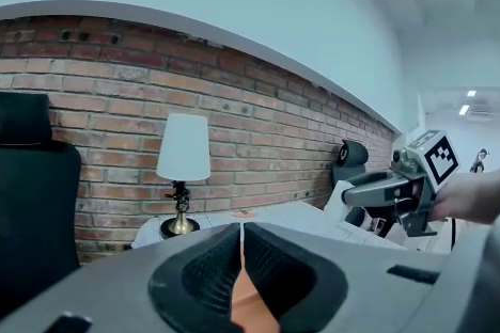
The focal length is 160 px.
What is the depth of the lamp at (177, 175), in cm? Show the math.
Actual size ~ 13.8 cm
Edges: (158, 175), (208, 175)
Size in pixels = 208 - 158 = 50 px
Distance from the camera = focal length * actual size / size in pixels = 160 * 13.8 / 50 = 44.2 cm
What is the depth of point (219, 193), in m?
0.665
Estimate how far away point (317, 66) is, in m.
0.678
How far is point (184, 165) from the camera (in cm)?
41.1
